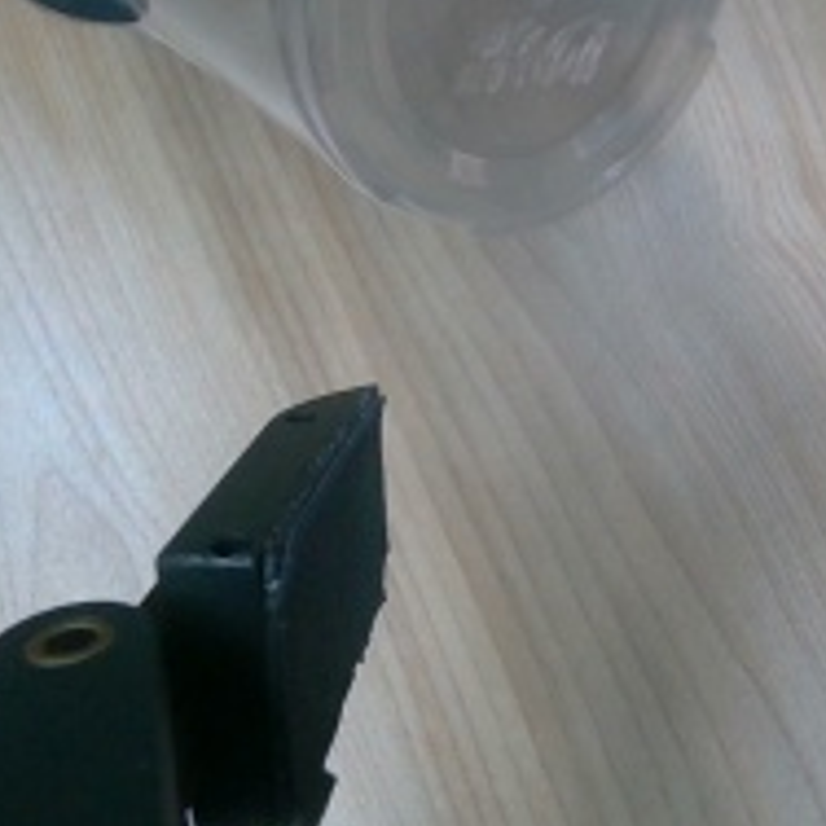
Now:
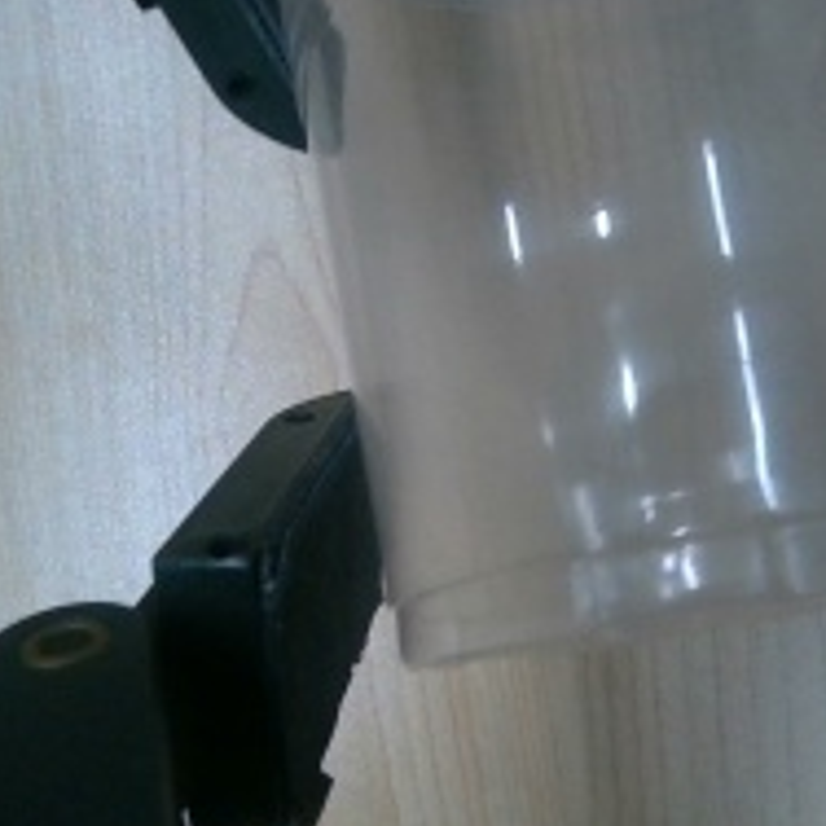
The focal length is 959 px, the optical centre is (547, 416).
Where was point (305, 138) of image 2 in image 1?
moved
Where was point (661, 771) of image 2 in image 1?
[505, 819]
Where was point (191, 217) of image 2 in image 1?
out of view
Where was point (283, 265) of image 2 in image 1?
[65, 479]
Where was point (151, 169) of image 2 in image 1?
out of view
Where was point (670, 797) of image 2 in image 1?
out of view
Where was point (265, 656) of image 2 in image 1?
on the gripper
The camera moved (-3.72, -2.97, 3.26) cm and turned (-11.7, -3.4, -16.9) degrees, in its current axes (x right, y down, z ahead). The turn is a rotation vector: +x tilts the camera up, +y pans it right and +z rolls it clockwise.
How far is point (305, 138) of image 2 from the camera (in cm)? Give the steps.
Match in image 1: it moved, so can't triangulate
Depth by eye: about 9.2 cm
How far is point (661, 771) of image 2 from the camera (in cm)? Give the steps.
Match in image 1: (505, 819)
Lens distortion: small
With the camera's turn undone = (505, 819) rotated by (11.7, 3.4, 16.9) degrees = (482, 586)
Parallax in y = 586 - 771 = -185 px
Pixels from centre = 586 - 416 = 170 px
Depth = (focal length * move down - pixels from centre * move ahead) / parallax = (959 * (-2.97) - 170 * 3.26) / (-185) = (-2848.23 - 554.2) / (-185) = -3402.43 / (-185) = 18.4 cm
